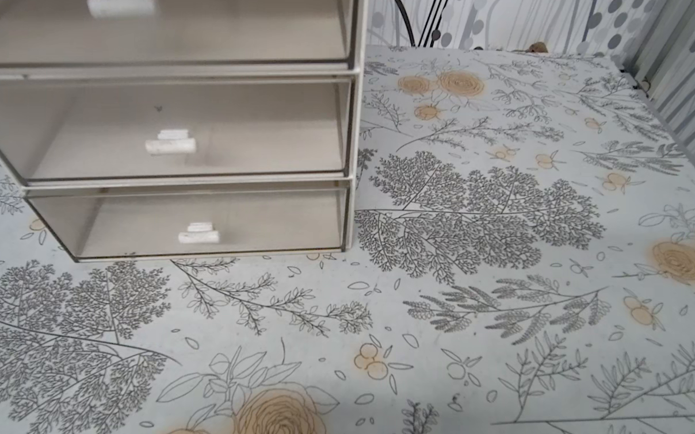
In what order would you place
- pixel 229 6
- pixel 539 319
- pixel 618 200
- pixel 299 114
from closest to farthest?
pixel 229 6, pixel 299 114, pixel 539 319, pixel 618 200

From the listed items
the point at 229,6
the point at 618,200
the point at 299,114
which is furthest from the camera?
the point at 618,200

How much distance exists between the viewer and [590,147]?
299 mm

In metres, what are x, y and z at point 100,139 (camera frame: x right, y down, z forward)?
(-0.106, -0.030, 0.167)

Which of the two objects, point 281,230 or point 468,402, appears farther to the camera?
point 281,230

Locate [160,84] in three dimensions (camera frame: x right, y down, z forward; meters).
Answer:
(-0.072, -0.046, 0.153)

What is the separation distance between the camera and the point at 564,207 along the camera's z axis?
0.26 m

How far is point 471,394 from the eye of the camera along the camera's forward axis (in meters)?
0.17

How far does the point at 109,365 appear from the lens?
170 millimetres

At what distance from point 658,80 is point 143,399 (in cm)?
52.4

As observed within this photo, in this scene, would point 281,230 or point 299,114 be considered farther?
point 281,230

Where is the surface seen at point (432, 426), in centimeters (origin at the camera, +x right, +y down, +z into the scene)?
(3.7, 8.5, 16.0)

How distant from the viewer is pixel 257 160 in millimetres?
180

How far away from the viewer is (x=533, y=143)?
11.77 inches

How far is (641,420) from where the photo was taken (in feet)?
0.55

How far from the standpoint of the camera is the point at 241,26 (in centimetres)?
14.4

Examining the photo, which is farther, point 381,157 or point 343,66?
point 381,157

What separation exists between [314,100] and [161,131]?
0.216 ft

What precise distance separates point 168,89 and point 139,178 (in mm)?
45

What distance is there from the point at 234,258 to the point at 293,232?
0.123 feet

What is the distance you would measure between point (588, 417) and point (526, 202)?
5.06 inches

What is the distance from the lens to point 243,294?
7.86 inches

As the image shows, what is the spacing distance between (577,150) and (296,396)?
10.24 inches
